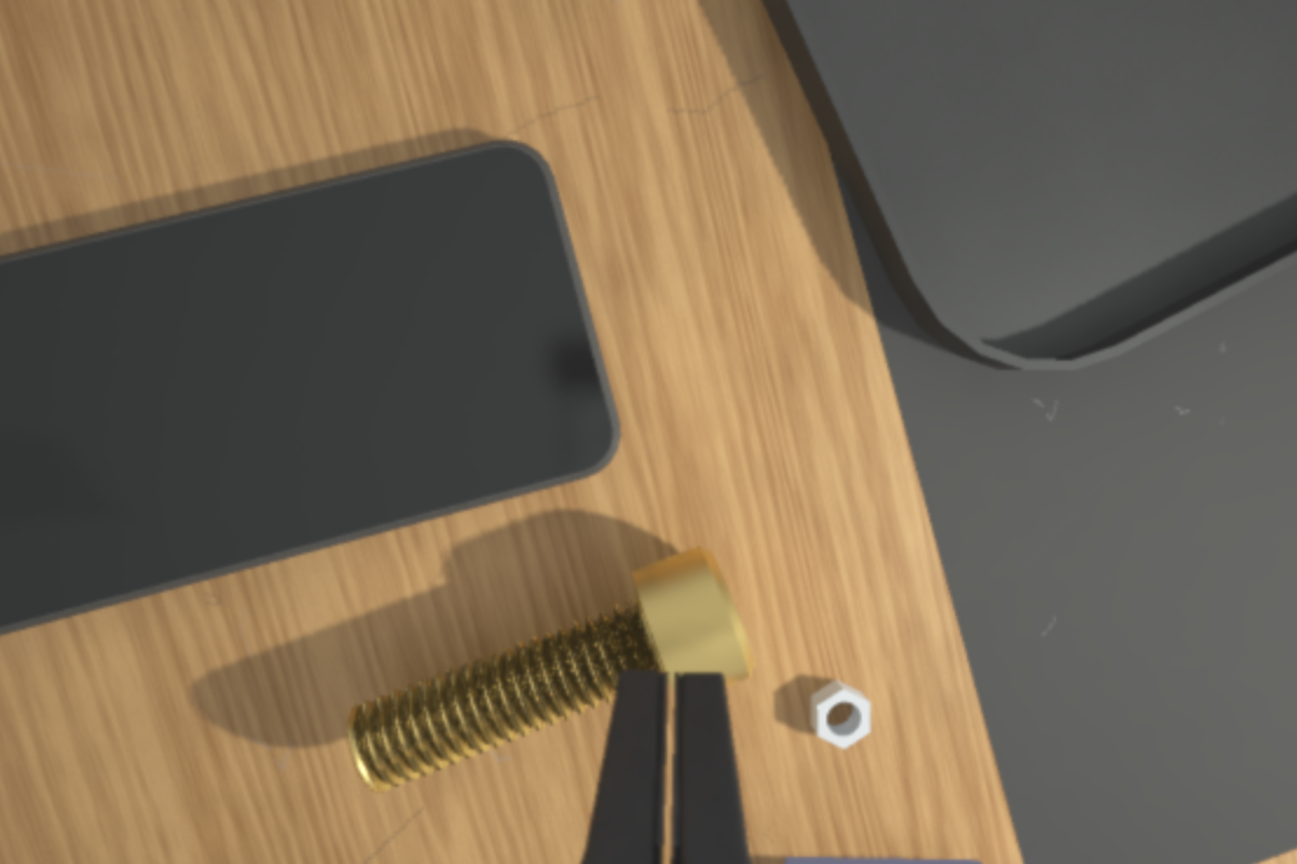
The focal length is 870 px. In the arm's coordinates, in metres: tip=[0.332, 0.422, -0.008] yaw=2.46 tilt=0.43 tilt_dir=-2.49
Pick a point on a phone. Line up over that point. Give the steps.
Phone: at (256, 385)
Where the gripper would land: (647, 611)
Gap right in the picture: about -0.083 m
Gap up in the picture: about 0.045 m
Picture right, in the arm's axes = (cos(yaw), sin(yaw)) = (cos(2.46), sin(2.46)) = (-0.777, 0.630)
Picture up, in the arm's axes = (-sin(yaw), cos(yaw)) = (-0.630, -0.777)
Move = gap right * picture right + gap up * picture up = -0.083 * (-0.777, 0.630) + 0.045 * (-0.630, -0.777) = (0.036, -0.087) m
Goal = tip + move = (0.332, 0.422) + (0.036, -0.087) = (0.368, 0.335) m
Distance to move = sqrt(0.036^2 + (-0.087)^2) = 0.094 m
Lined up before the move (within 0.02 m)? 0.094 >= 0.02, so no
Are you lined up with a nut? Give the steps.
Nut: at (846, 729)
Where the gripper would land: (647, 611)
Gap right in the picture: about 0.052 m
Gap up in the picture: about -0.037 m
Picture right, in the arm's axes = (cos(yaw), sin(yaw)) = (cos(2.46), sin(2.46)) = (-0.777, 0.630)
Picture up, in the arm's axes = (-sin(yaw), cos(yaw)) = (-0.630, -0.777)
Move = gap right * picture right + gap up * picture up = 0.052 * (-0.777, 0.630) + (-0.037) * (-0.630, -0.777) = (-0.017, 0.062) m
Goal = tip + move = (0.332, 0.422) + (-0.017, 0.062) = (0.315, 0.484) m
Distance to move = sqrt((-0.017)^2 + 0.062^2) = 0.064 m
Lined up (within 0.02 m)? 0.064 >= 0.02, so no
